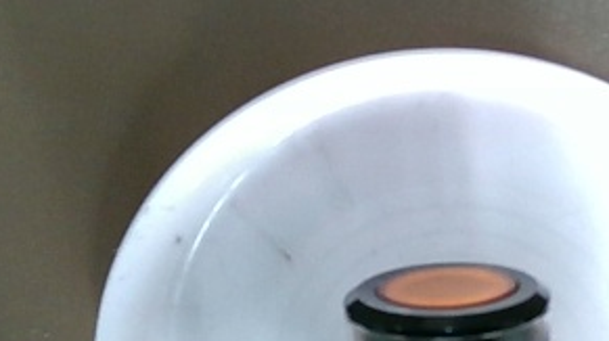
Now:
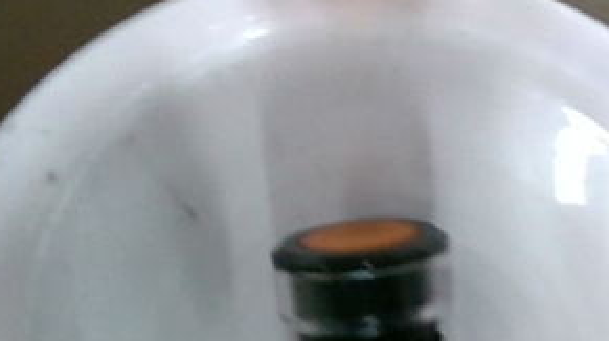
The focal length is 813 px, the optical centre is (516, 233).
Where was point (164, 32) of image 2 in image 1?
[253, 121]
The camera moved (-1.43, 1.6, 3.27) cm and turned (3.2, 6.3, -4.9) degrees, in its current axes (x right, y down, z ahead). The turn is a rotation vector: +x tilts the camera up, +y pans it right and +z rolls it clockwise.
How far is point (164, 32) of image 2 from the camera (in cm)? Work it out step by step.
In image 1: (253, 121)
Lens distortion: small
Corrected for the turn = (253, 121) rotated by (-3.2, -6.3, 4.9) degrees = (162, 137)
Shift in y = 137 - 32 = 105 px
Pixels from centre = 137 - 233 = -96 px
Depth = (focal length * move down - pixels from centre * move ahead) / shift = (813 * 1.6 - (-96) * 3.27) / 105 = (1300.8 - (-313.92)) / 105 = 1614.72 / 105 = 15.4 cm
